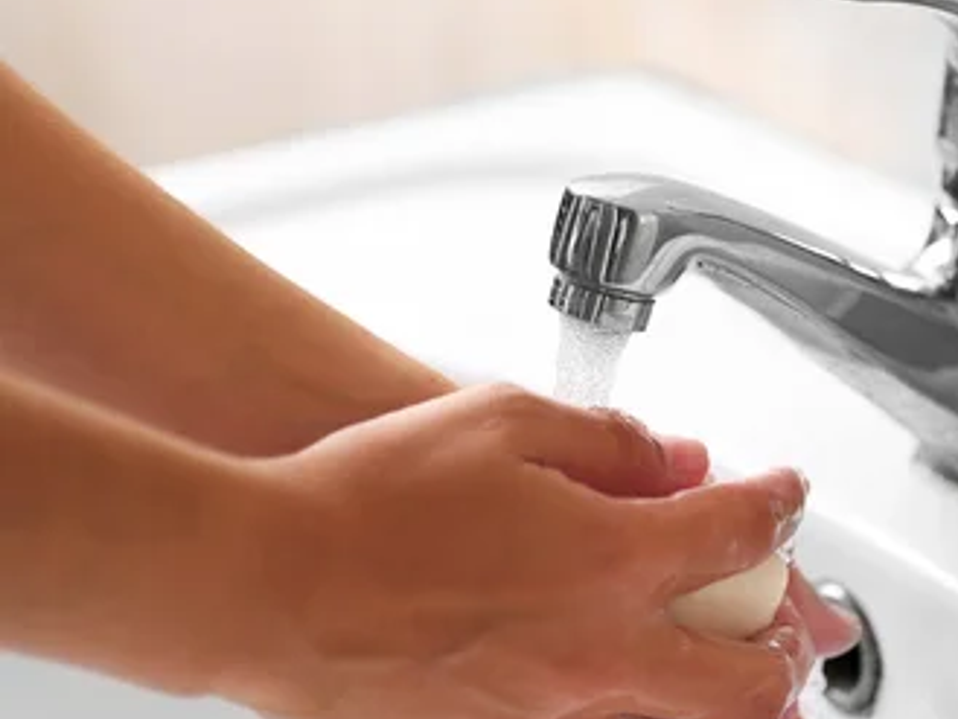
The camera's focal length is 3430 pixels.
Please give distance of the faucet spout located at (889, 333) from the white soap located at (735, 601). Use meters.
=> 0.116m
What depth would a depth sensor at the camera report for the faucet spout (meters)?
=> 0.952m
